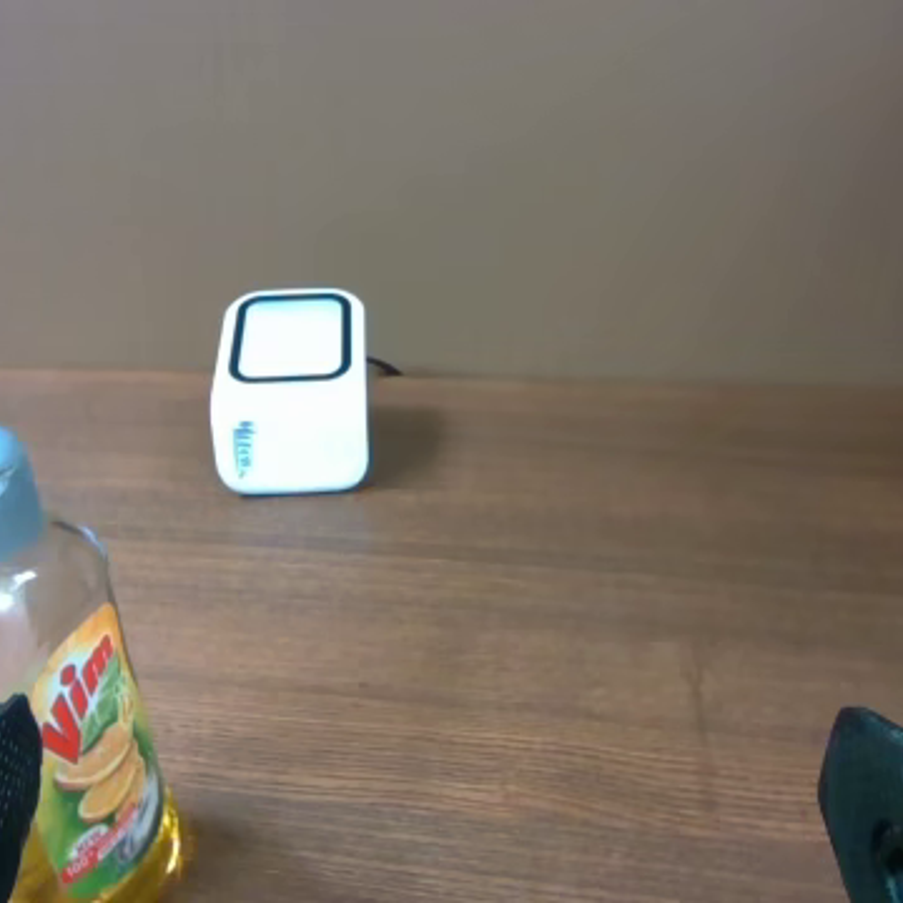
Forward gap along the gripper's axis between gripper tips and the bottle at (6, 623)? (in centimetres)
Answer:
8.9 cm.
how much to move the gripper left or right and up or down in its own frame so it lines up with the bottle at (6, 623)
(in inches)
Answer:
Left: 4.1 in and down: 1.9 in.
